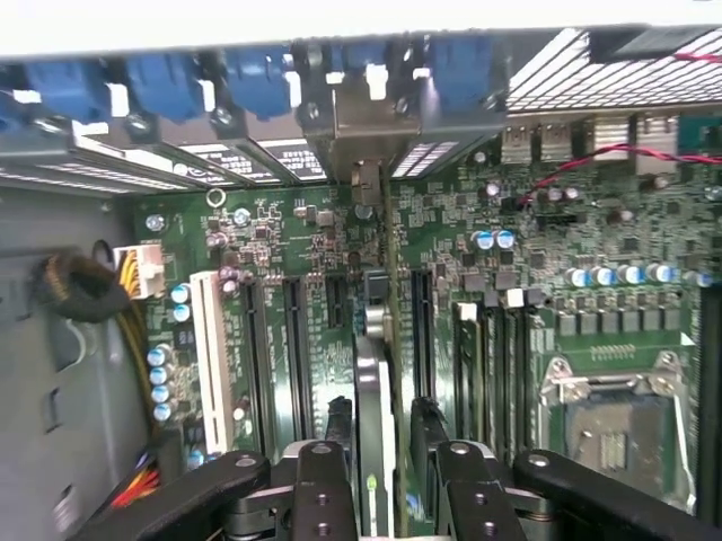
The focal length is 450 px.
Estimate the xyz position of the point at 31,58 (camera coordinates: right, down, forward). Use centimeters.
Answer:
(-4.8, -3.2, 6.4)

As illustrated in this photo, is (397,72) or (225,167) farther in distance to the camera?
(225,167)

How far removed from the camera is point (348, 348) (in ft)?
0.72

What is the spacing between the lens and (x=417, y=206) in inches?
8.38

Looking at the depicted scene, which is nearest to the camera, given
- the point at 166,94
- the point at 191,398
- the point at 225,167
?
the point at 166,94

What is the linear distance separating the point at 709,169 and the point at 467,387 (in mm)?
157

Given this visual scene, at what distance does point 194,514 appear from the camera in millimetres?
82

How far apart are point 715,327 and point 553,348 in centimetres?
8.2

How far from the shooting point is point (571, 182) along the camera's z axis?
211 mm

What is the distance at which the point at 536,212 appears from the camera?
0.695 feet

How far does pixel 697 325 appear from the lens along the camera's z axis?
0.22m

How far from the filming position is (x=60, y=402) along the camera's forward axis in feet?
0.54

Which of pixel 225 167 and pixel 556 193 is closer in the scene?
pixel 225 167

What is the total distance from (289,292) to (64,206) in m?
0.10

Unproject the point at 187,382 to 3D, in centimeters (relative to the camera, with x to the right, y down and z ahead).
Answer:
(-8.6, 5.3, 22.0)

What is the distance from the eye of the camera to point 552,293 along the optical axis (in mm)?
218

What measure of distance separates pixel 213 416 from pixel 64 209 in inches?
4.34

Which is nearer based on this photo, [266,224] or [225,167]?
[225,167]

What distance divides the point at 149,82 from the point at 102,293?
0.11 metres

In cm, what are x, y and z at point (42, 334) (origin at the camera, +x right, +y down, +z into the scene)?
(-11.5, 2.1, 15.9)

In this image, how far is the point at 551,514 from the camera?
90 mm

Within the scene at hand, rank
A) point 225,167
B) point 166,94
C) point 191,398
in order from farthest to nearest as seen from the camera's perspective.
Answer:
point 191,398, point 225,167, point 166,94

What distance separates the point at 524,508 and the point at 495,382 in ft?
0.44
